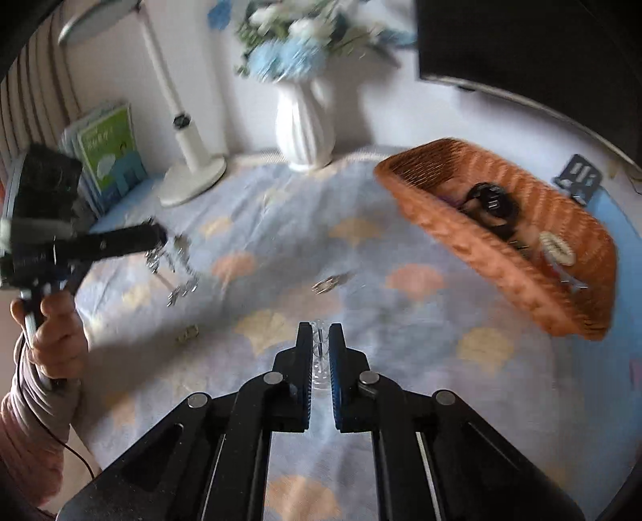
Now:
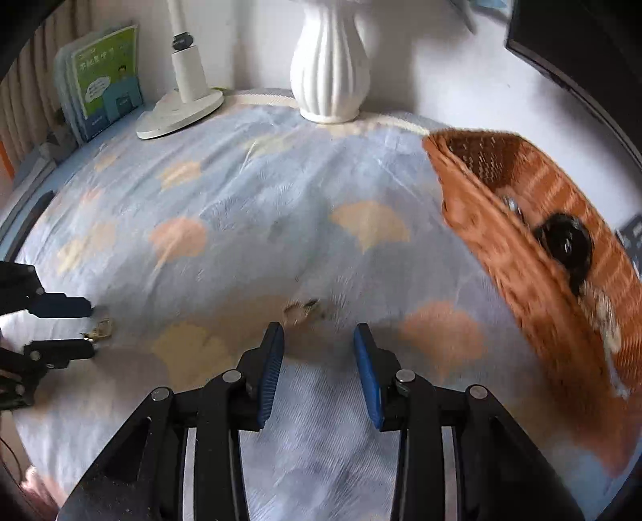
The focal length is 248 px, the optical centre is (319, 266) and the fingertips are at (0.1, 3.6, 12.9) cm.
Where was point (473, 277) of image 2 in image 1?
[428, 245]
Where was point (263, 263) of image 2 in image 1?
[296, 268]
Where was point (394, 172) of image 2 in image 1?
[365, 194]
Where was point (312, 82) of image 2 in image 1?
[294, 142]
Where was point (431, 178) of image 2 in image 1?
[387, 194]
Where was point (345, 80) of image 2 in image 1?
[317, 134]
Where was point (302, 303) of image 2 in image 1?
[325, 280]
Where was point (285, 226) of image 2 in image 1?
[303, 245]
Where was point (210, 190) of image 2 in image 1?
[245, 233]
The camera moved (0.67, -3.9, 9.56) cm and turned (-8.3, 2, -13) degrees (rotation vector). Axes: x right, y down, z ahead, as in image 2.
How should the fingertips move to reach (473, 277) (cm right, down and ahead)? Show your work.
Same point in image 1: (428, 245)
Lens distortion: too large to triangulate
Depth: about 15.1 cm
Right of the camera: about 10.9 cm
Down from the camera: about 0.8 cm
Offset = (right, down, depth) - fingertips = (10.9, 0.8, 15.1) - (0.1, 3.6, 12.9) = (10.8, -2.8, 2.2) cm
Would closing now pinch that exact spot? no
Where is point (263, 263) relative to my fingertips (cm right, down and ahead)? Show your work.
Same point in image 1: (296, 268)
Lens distortion: small
With the camera's turn undone = (296, 268) rotated by (8.3, -2, 13) degrees = (291, 226)
Shift in y = 226 - 263 = -37 px
Pixels from centre = 226 - 266 = -40 px
Depth = (focal length * move down - pixels from centre * move ahead) / shift = (248 * (-3.9) - (-40) * 9.56) / (-37) = (-967.2 - (-382.4)) / (-37) = -584.8 / (-37) = 15.8 cm
Right of the camera = (x - centre x) * depth / focal length = (263 - 319) * 15.8 / 248 = -3.6 cm
Down from the camera = (y - centre y) * depth / focal length = (263 - 266) * 15.8 / 248 = -0.2 cm
Offset = (right, down, depth) - fingertips = (-3.6, -0.2, 15.8) - (0.1, 3.6, 12.9) = (-3.7, -3.8, 2.9) cm
Would closing now pinch that exact spot? no
